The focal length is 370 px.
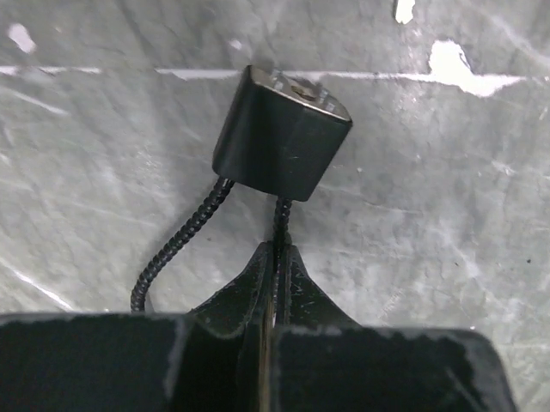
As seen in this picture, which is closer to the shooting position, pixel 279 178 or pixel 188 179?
pixel 279 178

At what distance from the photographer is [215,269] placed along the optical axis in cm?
15.9

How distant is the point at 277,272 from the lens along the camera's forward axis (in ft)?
0.382

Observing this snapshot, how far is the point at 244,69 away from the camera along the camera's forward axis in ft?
0.375

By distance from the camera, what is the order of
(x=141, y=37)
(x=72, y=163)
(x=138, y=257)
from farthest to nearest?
(x=138, y=257) > (x=72, y=163) > (x=141, y=37)

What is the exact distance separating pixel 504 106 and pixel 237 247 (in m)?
0.110

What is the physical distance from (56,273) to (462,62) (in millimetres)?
174

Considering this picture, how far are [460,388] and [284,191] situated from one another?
0.090m

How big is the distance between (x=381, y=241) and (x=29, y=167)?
0.133 m

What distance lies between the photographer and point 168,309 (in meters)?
0.172

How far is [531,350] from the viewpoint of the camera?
19.5 centimetres

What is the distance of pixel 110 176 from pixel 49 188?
0.92 inches

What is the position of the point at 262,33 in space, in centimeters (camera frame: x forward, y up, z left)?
(10.9, 5.1, 0.3)

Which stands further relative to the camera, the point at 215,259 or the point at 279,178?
the point at 215,259

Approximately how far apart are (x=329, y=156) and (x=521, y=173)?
3.15 inches

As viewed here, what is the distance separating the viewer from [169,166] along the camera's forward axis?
13.3 cm

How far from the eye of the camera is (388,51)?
0.364ft

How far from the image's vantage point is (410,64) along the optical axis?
0.113 m

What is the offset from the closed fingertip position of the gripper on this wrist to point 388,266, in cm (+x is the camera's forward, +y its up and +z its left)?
(1.0, -0.8, -4.6)

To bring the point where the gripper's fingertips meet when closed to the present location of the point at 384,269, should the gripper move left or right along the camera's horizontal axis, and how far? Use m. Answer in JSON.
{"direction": "right", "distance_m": 0.045}

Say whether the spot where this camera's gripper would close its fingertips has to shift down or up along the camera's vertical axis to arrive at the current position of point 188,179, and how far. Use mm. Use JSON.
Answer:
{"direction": "up", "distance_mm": 28}

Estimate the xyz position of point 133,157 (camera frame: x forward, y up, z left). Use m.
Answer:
(0.131, 0.017, 0.048)

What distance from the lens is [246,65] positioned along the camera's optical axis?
0.373 feet

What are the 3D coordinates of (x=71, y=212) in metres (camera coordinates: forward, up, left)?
(0.143, -0.002, 0.076)

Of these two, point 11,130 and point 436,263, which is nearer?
point 11,130

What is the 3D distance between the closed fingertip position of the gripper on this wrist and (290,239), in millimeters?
6

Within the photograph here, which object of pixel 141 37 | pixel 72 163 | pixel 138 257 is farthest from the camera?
pixel 138 257
